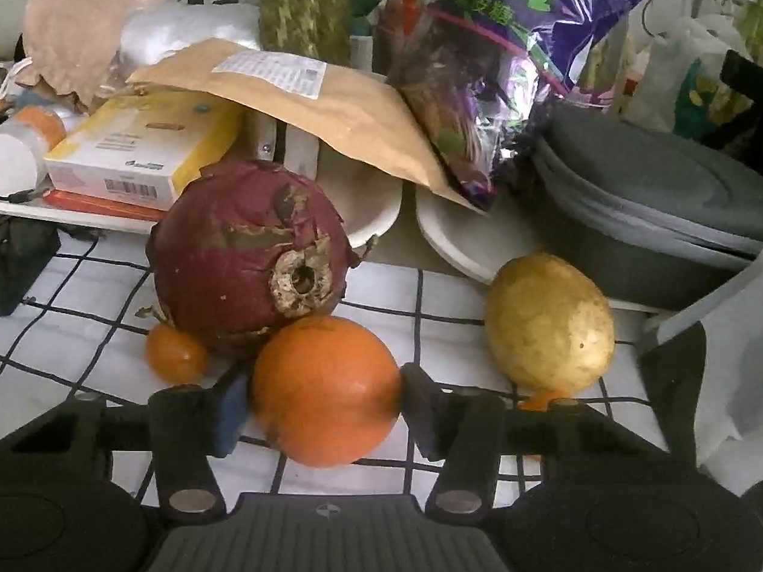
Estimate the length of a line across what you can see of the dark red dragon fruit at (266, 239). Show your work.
Real span ≈ 7.4 cm
Opposite edges: (155, 291), (334, 208)
Apparent span = √((334 - 155)² + (291 - 208)²) = 197 px
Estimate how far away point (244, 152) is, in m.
0.29
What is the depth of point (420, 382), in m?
0.12
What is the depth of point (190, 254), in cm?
14.9
